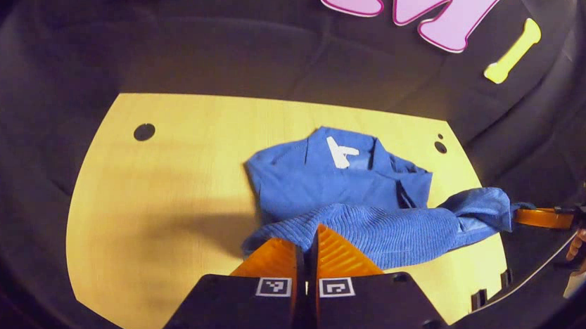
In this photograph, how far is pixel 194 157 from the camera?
421 mm

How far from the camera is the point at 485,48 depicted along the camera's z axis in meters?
0.339

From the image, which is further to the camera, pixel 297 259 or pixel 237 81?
pixel 237 81

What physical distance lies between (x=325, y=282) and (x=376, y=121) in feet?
1.986

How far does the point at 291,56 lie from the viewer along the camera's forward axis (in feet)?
1.408

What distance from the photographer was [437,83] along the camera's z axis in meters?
0.495

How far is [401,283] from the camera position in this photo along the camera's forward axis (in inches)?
2.76

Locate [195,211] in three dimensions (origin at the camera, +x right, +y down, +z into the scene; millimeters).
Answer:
(-170, 96, 363)

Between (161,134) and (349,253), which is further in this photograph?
(161,134)

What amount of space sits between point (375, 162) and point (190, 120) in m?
0.441

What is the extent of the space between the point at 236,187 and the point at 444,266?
0.517m

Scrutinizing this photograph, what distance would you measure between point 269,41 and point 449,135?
2.336 feet

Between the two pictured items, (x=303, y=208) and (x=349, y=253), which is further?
(x=303, y=208)

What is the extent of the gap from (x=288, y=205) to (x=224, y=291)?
31.2 centimetres

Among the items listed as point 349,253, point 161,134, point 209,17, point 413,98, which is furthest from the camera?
point 413,98

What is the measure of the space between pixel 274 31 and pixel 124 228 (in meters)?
0.502

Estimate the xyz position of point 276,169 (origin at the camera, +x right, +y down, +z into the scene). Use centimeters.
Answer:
(-3.2, 1.0, 42.0)

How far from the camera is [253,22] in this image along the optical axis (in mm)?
329

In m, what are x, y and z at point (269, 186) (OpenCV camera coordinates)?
(-0.042, 0.045, 0.398)

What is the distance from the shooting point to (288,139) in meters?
0.500

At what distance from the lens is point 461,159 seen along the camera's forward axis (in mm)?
626

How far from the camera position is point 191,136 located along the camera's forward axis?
0.446 m

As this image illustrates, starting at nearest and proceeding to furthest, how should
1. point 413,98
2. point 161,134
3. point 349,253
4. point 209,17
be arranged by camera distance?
point 349,253 → point 209,17 → point 161,134 → point 413,98
